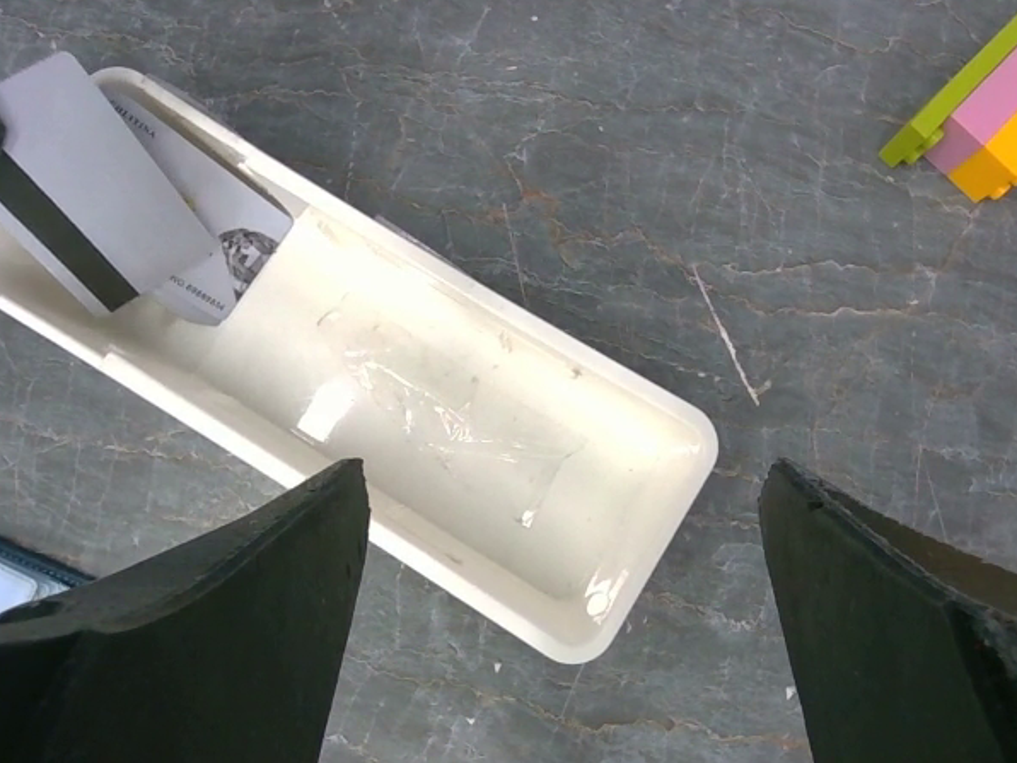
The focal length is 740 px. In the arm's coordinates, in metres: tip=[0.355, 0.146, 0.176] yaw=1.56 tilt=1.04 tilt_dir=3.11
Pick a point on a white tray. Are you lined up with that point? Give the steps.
White tray: at (536, 456)
Where the gripper would land if it went straight down: (553, 489)
Gap right in the image ~ -0.007 m
Gap up in the image ~ 0.014 m
Image right, in the arm's axes = (cos(yaw), sin(yaw)) = (cos(1.56), sin(1.56)) = (0.011, 1.000)
Image up, in the arm's axes = (-sin(yaw), cos(yaw)) = (-1.000, 0.011)
Move = gap right * image right + gap up * image up = -0.007 * (0.011, 1.000) + 0.014 * (-1.000, 0.011) = (-0.014, -0.007) m
Target = tip + move = (0.355, 0.146) + (-0.014, -0.007) = (0.341, 0.139) m
Distance to move = sqrt((-0.014)**2 + (-0.007)**2) = 0.016 m
Lined up (within 0.02 m)? 0.016 < 0.02, so yes
